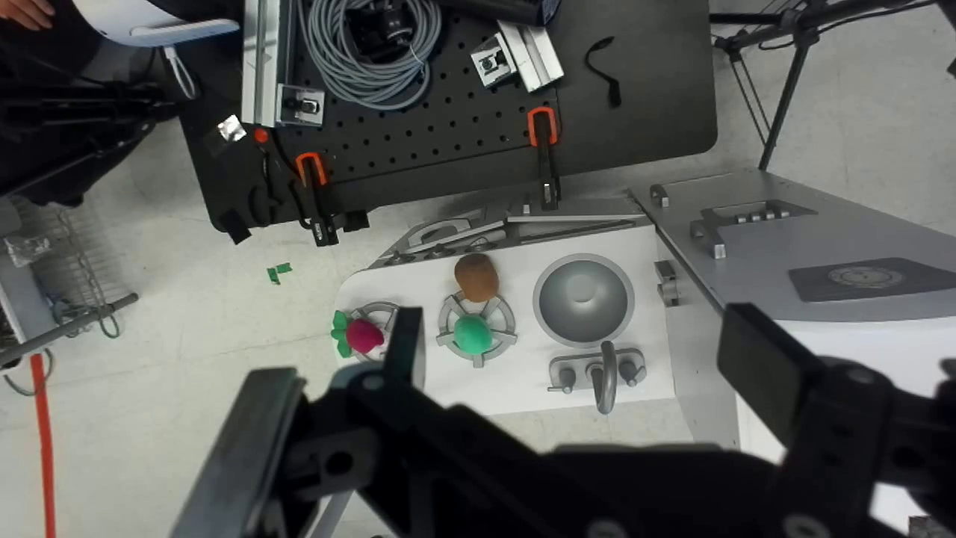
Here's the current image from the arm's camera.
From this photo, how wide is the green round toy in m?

0.058 m

